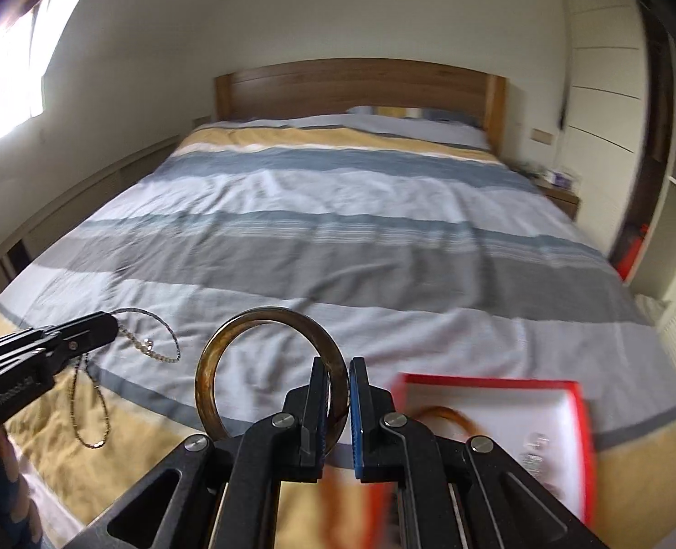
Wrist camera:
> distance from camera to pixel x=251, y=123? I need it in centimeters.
137.0 cm from the camera.
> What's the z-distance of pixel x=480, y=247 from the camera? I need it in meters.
Around 0.460 m.
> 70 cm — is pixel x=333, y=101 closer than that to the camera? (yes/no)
No.
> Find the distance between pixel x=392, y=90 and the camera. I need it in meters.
Estimated at 1.382 m.
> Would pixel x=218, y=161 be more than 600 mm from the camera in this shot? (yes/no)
Yes.
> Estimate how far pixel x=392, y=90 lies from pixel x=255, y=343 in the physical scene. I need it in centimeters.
163.7 cm
